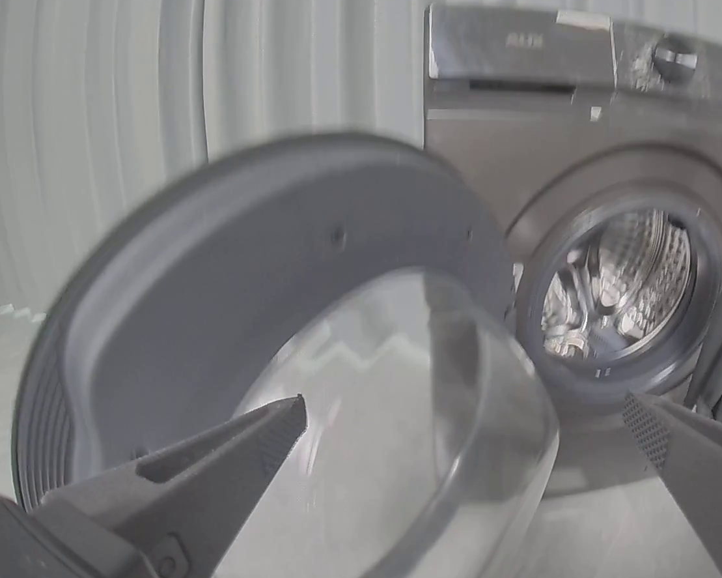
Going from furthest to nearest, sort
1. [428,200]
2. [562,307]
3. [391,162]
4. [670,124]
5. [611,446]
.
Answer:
[562,307], [611,446], [670,124], [428,200], [391,162]

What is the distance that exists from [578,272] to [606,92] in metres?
0.491

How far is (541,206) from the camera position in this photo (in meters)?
0.354

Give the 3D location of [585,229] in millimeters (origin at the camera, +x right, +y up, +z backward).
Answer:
(272, 67, -347)

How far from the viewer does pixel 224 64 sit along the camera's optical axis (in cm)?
81.4

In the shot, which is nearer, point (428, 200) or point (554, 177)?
point (428, 200)

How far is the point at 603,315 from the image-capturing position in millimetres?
683

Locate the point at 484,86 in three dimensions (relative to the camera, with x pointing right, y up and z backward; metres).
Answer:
(0.124, 0.217, -0.304)

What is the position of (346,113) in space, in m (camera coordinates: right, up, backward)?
(-0.056, 0.456, -0.832)

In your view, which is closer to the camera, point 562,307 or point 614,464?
point 614,464

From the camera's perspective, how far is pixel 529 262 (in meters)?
0.389

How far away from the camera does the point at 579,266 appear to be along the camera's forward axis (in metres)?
0.645

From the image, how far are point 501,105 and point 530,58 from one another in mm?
62

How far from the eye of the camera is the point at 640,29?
223 mm

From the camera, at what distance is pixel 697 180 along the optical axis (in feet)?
0.921

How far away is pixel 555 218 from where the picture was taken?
35.8 centimetres

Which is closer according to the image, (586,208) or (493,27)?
(493,27)

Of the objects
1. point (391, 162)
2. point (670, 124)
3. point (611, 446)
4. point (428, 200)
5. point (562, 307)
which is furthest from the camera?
point (562, 307)

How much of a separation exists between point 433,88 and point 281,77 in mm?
675

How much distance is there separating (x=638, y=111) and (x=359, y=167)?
1.158 feet

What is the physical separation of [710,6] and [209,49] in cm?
155.6

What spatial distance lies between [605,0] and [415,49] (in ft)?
1.850

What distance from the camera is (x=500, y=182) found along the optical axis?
1.140 feet
